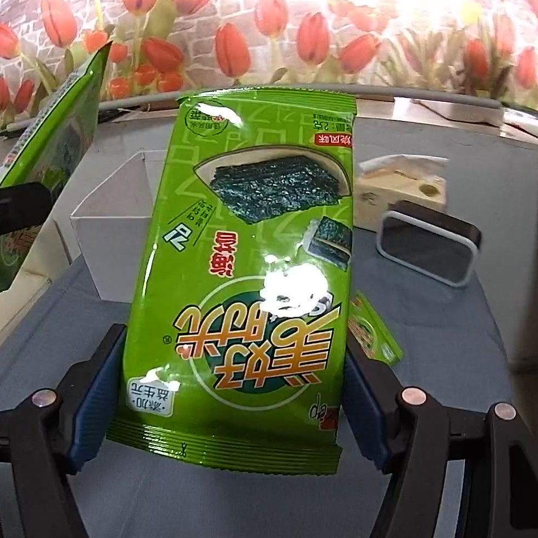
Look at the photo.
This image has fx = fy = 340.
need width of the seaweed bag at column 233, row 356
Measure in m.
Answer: Around 0.067 metres across.
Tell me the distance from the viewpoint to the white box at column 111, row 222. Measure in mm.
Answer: About 329 millimetres.
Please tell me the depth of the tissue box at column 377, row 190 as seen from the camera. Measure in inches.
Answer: 17.0 inches.
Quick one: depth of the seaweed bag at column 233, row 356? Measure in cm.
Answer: I'd estimate 9.8 centimetres.
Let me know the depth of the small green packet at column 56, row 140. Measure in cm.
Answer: It's roughly 14.3 centimetres from the lens.
